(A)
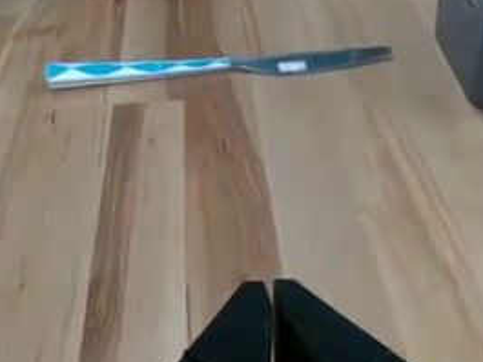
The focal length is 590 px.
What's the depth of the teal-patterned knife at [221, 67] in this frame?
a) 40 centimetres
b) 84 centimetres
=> a) 40 centimetres
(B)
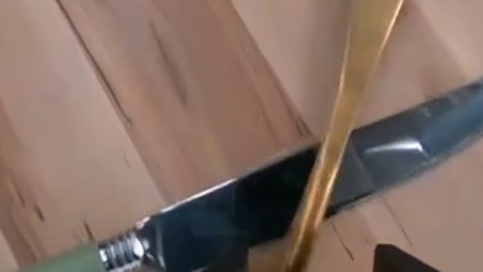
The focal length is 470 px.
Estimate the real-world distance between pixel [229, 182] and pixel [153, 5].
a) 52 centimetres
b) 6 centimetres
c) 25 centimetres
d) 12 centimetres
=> b) 6 centimetres
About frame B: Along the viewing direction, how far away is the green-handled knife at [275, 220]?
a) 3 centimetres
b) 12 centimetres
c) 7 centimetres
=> b) 12 centimetres
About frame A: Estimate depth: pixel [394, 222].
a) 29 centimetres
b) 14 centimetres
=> a) 29 centimetres
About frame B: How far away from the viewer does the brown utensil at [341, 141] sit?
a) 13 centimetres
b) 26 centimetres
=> a) 13 centimetres
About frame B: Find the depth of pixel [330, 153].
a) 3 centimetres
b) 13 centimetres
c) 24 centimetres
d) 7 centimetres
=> b) 13 centimetres
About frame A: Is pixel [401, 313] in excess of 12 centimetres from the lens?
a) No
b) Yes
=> b) Yes
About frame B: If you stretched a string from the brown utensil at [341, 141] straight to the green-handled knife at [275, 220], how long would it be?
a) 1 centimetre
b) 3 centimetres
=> b) 3 centimetres
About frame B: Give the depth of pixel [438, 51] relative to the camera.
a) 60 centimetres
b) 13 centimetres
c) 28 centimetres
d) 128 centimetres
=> b) 13 centimetres
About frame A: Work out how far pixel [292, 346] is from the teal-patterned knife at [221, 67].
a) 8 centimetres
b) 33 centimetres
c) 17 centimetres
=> b) 33 centimetres
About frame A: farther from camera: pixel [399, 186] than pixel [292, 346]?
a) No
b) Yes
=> b) Yes
